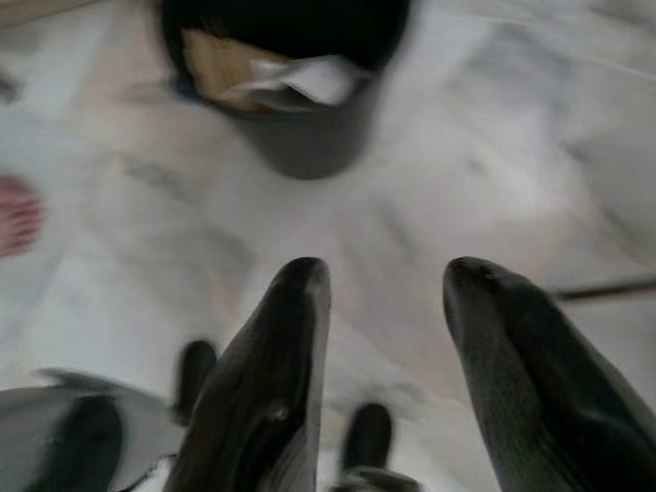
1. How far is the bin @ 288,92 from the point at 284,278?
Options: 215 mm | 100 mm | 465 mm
465 mm
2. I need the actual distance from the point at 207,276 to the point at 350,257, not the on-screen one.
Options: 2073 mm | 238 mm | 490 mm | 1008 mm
238 mm
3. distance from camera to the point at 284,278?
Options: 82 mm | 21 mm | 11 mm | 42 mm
82 mm
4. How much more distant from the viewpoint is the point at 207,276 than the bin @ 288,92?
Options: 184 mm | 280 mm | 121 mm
184 mm
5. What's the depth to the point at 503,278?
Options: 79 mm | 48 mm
79 mm
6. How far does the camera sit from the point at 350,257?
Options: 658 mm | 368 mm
658 mm
